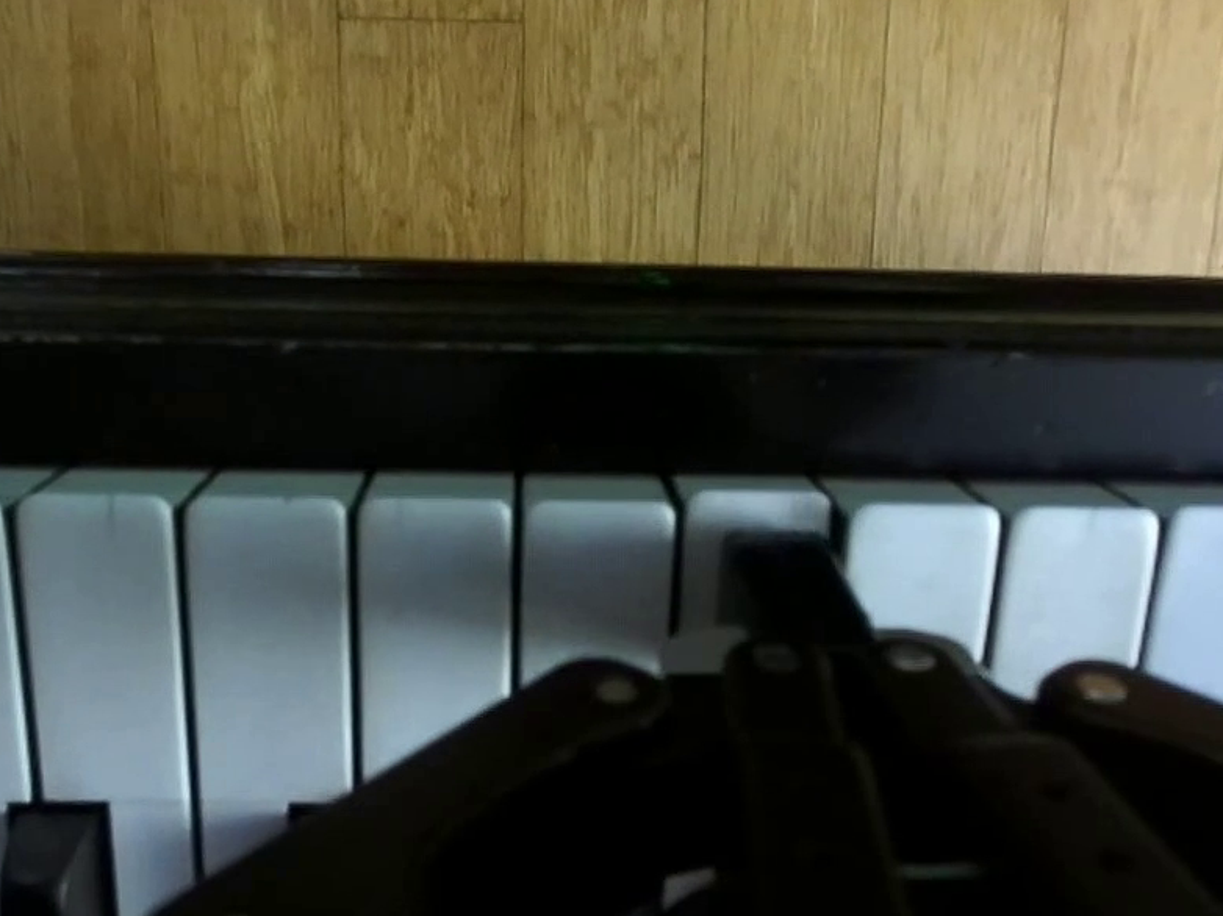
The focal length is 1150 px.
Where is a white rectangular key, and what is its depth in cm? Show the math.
Location: (263, 516)
Opposite edges: (191, 672), (350, 676)
Span in the image = √((350 − 191)² + (676 − 672)²) = 159 px
Physical span ≈ 2.3 cm
Distance = focal length × physical span / span in the image = 1150 × 2.3 / 159 = 16.6 cm
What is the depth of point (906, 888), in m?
0.094
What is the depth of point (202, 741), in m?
0.170
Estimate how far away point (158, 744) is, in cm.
17.0
